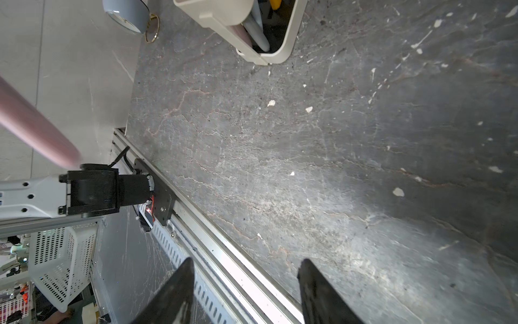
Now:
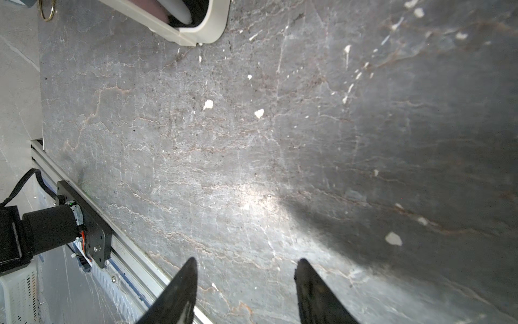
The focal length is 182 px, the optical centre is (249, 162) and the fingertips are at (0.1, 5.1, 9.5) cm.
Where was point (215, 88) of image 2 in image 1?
[278, 92]
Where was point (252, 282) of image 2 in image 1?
[291, 229]
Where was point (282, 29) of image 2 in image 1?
[330, 56]
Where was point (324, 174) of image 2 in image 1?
[352, 149]
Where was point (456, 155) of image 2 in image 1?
[440, 136]
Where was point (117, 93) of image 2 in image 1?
[199, 94]
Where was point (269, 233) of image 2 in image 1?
[308, 192]
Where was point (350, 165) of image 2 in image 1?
[371, 143]
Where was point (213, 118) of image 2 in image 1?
[274, 112]
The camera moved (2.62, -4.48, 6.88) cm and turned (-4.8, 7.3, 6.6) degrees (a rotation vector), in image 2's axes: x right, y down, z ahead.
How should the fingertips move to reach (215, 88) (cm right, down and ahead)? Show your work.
Match in image 1: (278, 92)
Lens distortion: small
Corrected for the turn = (278, 92) rotated by (4.8, -7.3, -6.6) degrees = (246, 73)
Disparity in x = 246 - 215 = 31 px
Pixels from centre = 246 - 249 = -3 px
Depth = (focal length * move right - pixels from centre * move ahead) / disparity = (182 * 2.62 - (-3) * 6.88) / 31 = (476.84 - (-20.64)) / 31 = 497.48 / 31 = 16.0 cm
Right of the camera: about -3.0 cm
Down from the camera: about -6.1 cm
Offset = (right, down, depth) - fingertips = (-3.0, -6.1, 16.0) - (0.1, 5.1, 9.5) = (-3.1, -11.2, 6.5) cm
Between the fingers? no
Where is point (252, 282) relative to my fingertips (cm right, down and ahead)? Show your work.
Match in image 1: (291, 229)
Lens distortion: small
Corrected for the turn = (291, 229) rotated by (4.8, -7.3, -6.6) degrees = (273, 207)
Disparity in y = 207 - 282 = -75 px
Pixels from centre = 207 - 162 = 45 px
Depth = (focal length * move down - pixels from centre * move ahead) / disparity = (182 * (-4.48) - 45 * 6.88) / (-75) = (-815.36 - 309.6) / (-75) = -1124.96 / (-75) = 15.0 cm
Right of the camera: about 0.2 cm
Down from the camera: about 9.3 cm
Offset = (right, down, depth) - fingertips = (0.2, 9.3, 15.0) - (0.1, 5.1, 9.5) = (0.1, 4.2, 5.5) cm
Between the fingers? no
